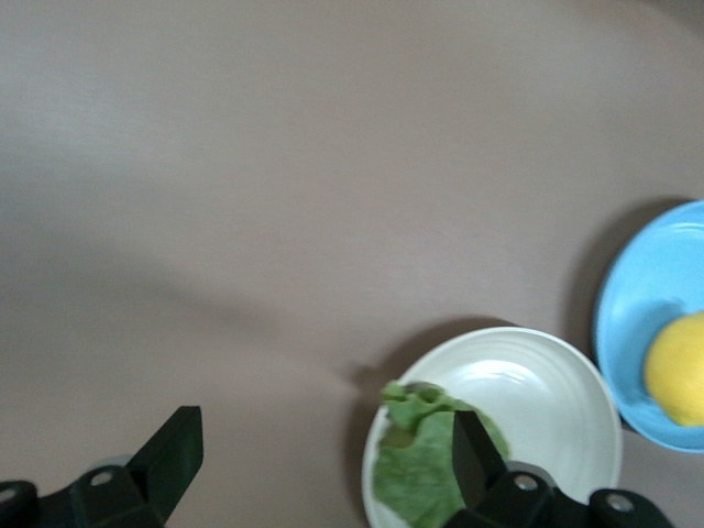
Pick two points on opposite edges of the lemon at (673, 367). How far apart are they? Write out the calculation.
Physical size ≈ 7.2 cm
Edges: (673, 321), (673, 420)
Size in the image = 420 - 321 = 99 px
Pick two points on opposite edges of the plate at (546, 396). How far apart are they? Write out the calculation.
Physical size ≈ 8.5 cm
Edges: (505, 435), (567, 343)
Size in the image = sqrt((567 - 505)^2 + (435 - 343)^2) = 111 px
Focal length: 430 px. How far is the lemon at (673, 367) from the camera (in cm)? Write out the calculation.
Distance = focal length * physical size / size in the image = 430 * 7.2 / 99 = 31.3 cm
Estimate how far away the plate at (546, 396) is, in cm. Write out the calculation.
Distance = focal length * physical size / size in the image = 430 * 8.5 / 111 = 32.9 cm
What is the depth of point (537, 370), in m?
0.317
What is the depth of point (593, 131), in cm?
32.6
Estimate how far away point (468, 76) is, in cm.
30.6
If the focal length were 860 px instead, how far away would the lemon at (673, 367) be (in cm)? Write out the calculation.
Distance = focal length * physical size / size in the image = 860 * 7.2 / 99 = 62.5 cm
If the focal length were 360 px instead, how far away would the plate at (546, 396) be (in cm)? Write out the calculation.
Distance = focal length * physical size / size in the image = 360 * 8.5 / 111 = 27.6 cm
